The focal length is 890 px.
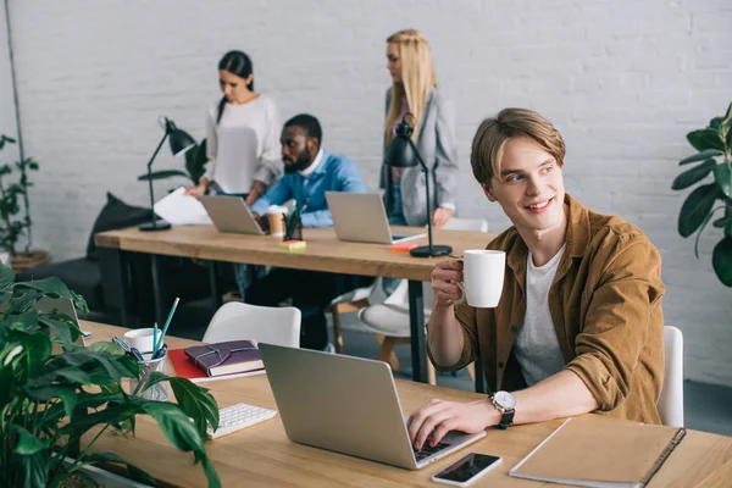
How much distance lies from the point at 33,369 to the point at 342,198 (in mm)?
2292

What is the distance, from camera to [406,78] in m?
4.20

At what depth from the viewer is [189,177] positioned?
223 inches

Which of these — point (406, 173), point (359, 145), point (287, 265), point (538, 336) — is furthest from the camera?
point (359, 145)

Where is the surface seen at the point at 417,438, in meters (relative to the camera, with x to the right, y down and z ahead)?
(0.09, 0.34, 1.54)

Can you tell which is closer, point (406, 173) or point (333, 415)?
point (333, 415)

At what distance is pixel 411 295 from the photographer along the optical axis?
10.6 ft

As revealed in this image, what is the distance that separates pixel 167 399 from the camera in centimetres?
192

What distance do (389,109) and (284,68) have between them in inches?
50.9

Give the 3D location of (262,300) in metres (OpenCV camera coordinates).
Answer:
(-0.49, 0.27, 4.25)

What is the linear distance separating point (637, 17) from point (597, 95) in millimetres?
401

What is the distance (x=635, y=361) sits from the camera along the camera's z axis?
5.64 ft

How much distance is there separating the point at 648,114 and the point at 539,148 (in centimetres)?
245

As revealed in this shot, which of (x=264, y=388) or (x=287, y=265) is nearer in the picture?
(x=264, y=388)

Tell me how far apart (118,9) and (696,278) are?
433 centimetres

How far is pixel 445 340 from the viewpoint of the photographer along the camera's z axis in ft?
6.64

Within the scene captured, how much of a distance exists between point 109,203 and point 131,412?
181 inches

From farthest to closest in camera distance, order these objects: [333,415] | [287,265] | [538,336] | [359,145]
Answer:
[359,145], [287,265], [538,336], [333,415]

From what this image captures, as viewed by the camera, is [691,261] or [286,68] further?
[286,68]

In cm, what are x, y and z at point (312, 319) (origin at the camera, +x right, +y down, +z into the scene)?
(-25, 36, 423)

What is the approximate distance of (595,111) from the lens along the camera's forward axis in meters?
4.25

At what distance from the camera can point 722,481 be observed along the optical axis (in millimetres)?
1400

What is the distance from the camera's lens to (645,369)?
1.82 metres
